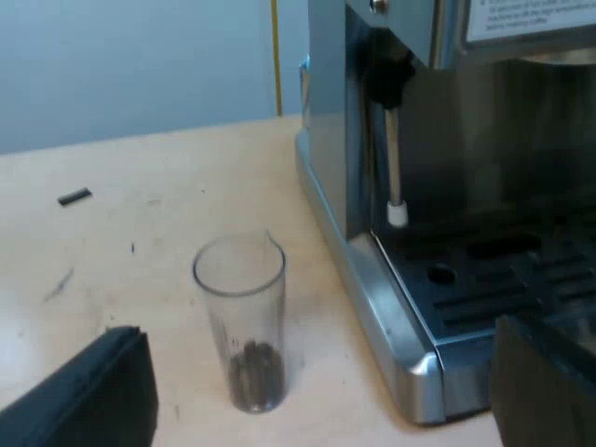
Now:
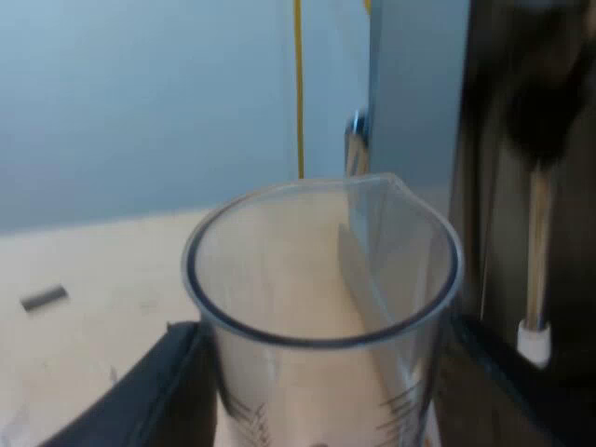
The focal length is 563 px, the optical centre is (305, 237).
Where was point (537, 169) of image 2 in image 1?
[388, 108]
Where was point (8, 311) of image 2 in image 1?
[49, 207]
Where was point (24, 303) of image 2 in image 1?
[60, 200]
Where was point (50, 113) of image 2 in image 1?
[51, 38]
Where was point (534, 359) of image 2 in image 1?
[396, 223]
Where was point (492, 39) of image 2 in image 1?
[359, 28]
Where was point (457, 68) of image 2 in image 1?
[344, 43]
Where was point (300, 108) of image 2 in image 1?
[277, 30]
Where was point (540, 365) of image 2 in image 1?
[401, 227]
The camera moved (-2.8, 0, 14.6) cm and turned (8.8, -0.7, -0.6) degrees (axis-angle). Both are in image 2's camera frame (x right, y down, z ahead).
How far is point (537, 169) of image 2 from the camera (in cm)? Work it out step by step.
In image 1: (388, 108)
Lens distortion: small
Corrected for the turn = (388, 108) rotated by (-8.8, 0.7, 0.6) degrees = (394, 197)
Parallax in x = 394 - 537 = -143 px
Pixels from centre = 394 - 305 = 89 px
Depth = (focal length * move right - pixels from centre * move ahead) / parallax = (563 * (-2.8) - 89 * 14.6) / (-143) = (-1576.4 - 1299.4) / (-143) = -2875.8 / (-143) = 20.1 cm
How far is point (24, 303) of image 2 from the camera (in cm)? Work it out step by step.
In image 1: (60, 200)
Lens distortion: small
Corrected for the turn = (60, 200) rotated by (-8.8, 0.7, 0.6) degrees = (68, 284)
Parallax in x = 68 - 24 = 44 px
Pixels from centre = 68 - 305 = -237 px
Depth = (focal length * move right - pixels from centre * move ahead) / parallax = (563 * (-2.8) - (-237) * 14.6) / 44 = (-1576.4 - (-3460.2)) / 44 = 1883.8 / 44 = 42.8 cm
